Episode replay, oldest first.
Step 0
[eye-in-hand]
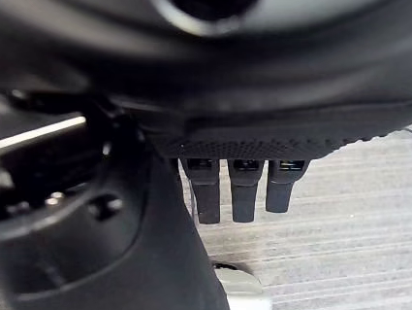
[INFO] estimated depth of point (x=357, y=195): 628 mm
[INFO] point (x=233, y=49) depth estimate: 51 mm
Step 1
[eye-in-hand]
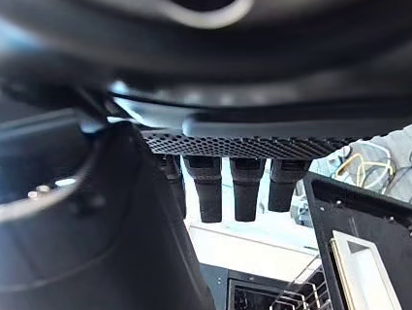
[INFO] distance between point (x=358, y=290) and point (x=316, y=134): 237 mm
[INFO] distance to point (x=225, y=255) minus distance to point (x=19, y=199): 579 mm
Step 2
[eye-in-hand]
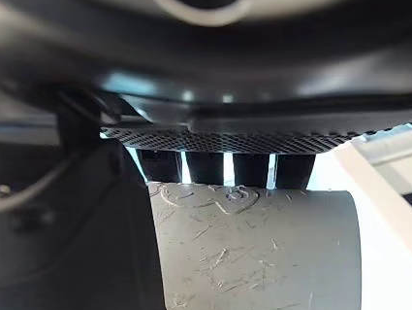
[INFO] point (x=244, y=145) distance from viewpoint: 83 mm
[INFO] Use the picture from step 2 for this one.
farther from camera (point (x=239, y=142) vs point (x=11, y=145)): Point (x=239, y=142)
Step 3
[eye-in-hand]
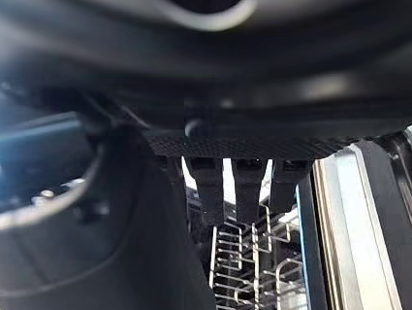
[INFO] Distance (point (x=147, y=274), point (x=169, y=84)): 36 mm
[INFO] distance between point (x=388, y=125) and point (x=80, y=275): 68 mm
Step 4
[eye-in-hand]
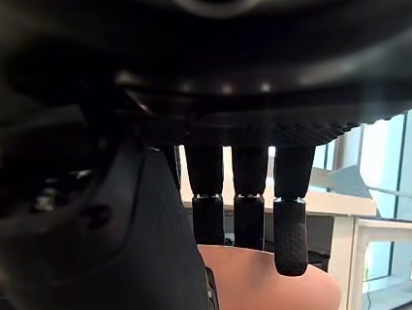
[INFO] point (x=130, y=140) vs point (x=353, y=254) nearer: Point (x=130, y=140)
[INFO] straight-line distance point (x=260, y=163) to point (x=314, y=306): 78 mm
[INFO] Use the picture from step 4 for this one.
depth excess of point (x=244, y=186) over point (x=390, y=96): 71 mm
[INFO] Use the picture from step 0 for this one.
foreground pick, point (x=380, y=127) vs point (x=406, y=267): Point (x=380, y=127)
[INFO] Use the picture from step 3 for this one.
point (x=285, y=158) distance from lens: 94 mm
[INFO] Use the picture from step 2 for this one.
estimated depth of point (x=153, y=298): 66 mm
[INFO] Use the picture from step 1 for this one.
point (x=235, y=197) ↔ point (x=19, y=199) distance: 130 mm
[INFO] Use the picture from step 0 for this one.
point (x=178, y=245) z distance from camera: 68 mm
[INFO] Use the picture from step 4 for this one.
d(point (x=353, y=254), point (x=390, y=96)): 686 mm
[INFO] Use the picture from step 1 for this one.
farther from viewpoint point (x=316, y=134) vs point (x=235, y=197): Point (x=235, y=197)
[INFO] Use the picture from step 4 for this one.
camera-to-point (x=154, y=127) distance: 64 mm
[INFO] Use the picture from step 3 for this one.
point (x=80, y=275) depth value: 49 mm
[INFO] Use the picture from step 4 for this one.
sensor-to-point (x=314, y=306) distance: 132 mm
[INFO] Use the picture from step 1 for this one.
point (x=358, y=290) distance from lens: 235 mm
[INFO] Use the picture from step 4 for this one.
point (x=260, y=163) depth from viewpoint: 122 mm
